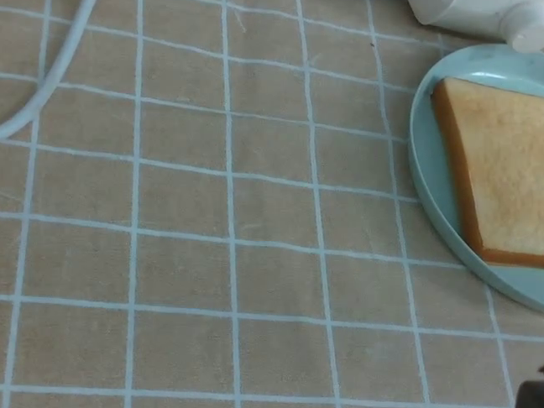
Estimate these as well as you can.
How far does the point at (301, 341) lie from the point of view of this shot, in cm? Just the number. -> 36.9
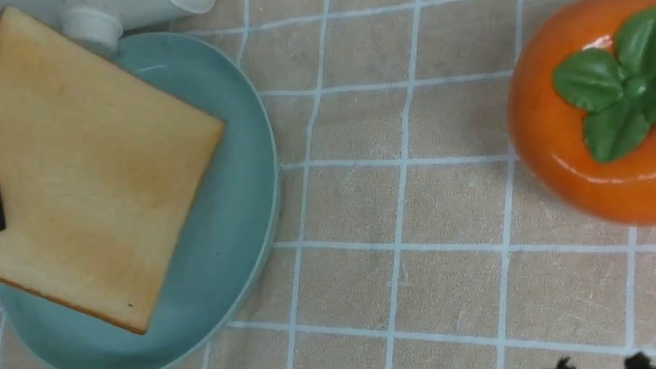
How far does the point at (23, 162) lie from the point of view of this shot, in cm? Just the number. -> 34.1
